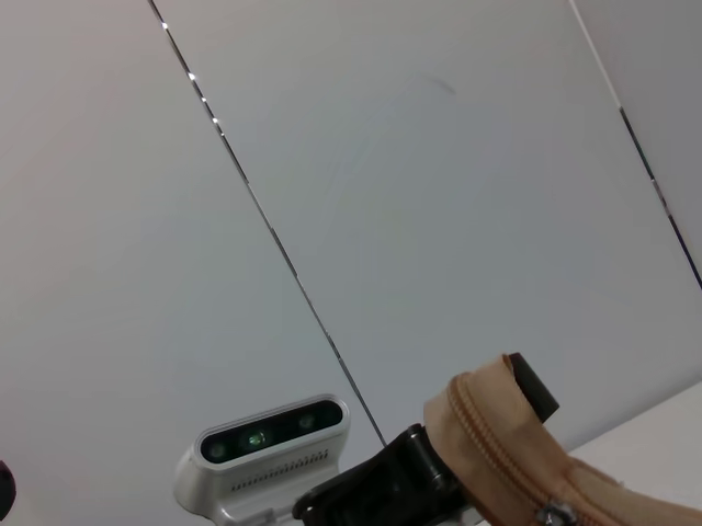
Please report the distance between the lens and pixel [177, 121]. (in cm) 72.3 cm
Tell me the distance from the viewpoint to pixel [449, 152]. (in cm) 74.9 cm
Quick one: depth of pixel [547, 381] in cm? 78.2 cm
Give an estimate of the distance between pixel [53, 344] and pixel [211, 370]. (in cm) 17.1 cm
